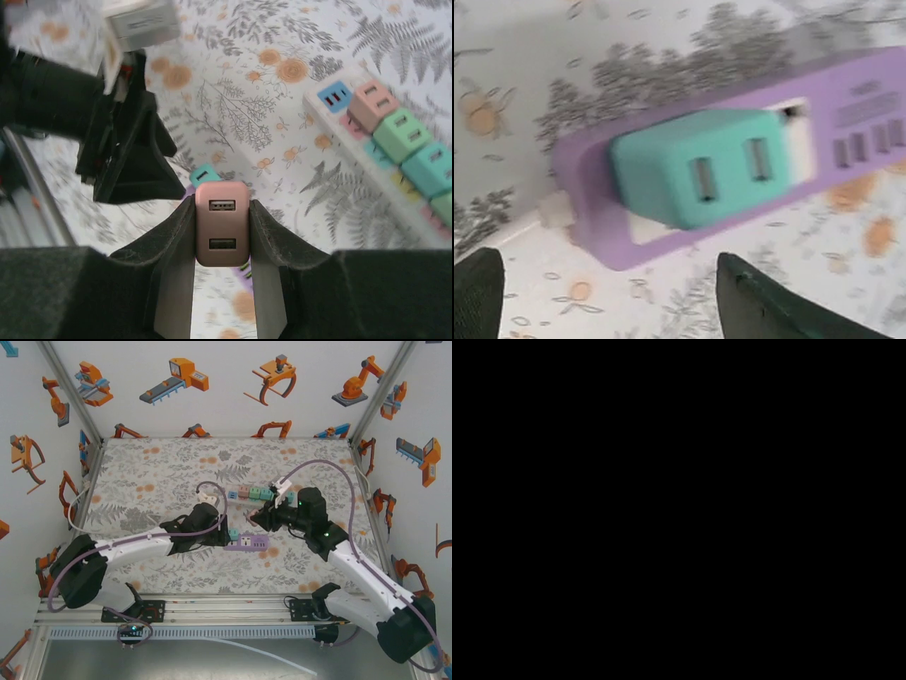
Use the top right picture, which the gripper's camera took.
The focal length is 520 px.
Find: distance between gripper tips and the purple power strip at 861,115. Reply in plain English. About 5.3 inches.
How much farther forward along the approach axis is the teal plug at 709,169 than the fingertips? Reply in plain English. Close to 0.6 inches.
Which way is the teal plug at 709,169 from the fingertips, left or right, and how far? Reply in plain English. Roughly 1.1 inches right.
